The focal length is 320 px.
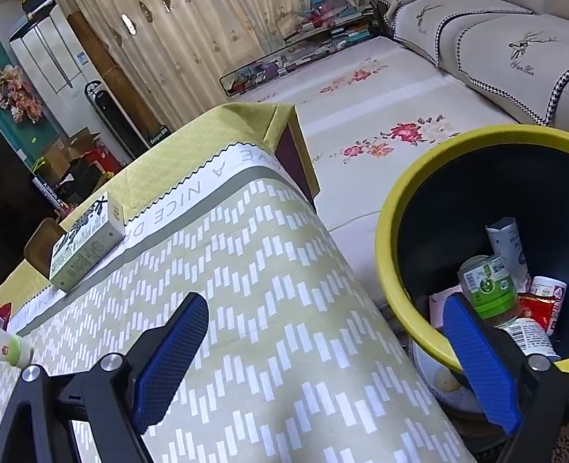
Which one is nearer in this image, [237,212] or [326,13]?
[237,212]

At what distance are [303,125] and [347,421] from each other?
146.9 cm

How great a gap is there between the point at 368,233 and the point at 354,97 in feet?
2.910

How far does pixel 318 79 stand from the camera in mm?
1815

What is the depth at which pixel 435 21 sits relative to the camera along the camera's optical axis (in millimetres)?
1094

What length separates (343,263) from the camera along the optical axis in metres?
0.228

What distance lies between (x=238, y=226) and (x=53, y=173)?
2.186 metres

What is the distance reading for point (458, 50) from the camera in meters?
0.964

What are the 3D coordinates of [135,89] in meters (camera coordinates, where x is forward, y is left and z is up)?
(2.490, 1.403, 1.251)

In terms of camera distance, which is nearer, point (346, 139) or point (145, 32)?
point (346, 139)

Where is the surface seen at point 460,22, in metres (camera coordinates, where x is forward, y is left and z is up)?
(0.954, -0.702, 0.862)

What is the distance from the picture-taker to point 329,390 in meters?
0.136

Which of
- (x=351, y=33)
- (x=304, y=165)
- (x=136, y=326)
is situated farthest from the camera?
(x=351, y=33)

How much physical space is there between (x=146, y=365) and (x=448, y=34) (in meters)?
1.453

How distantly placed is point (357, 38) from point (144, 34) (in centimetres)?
180.6

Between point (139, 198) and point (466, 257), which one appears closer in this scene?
point (466, 257)

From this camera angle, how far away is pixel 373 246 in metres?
0.833

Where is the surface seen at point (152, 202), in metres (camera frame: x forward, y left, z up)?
(0.346, 0.153, 0.031)

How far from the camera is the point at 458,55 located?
98.3 centimetres

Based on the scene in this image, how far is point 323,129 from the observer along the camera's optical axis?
4.462 feet

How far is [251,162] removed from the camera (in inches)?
11.55

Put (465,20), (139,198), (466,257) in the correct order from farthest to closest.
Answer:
(465,20)
(139,198)
(466,257)

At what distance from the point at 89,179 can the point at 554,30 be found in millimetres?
2667
